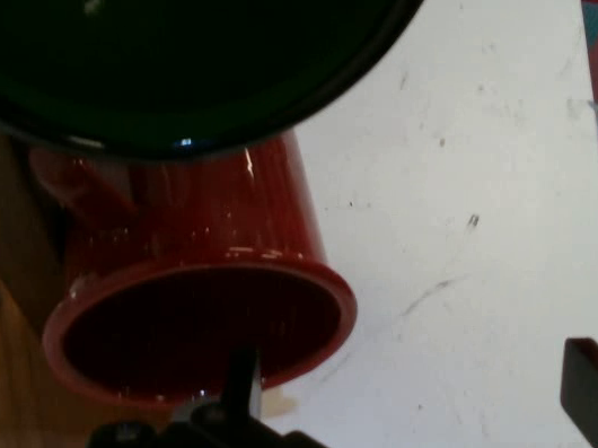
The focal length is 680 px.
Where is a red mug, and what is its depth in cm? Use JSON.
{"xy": [196, 260], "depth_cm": 18.2}
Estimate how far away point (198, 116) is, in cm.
13.3
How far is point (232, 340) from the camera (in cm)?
26.8
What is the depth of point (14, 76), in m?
0.120
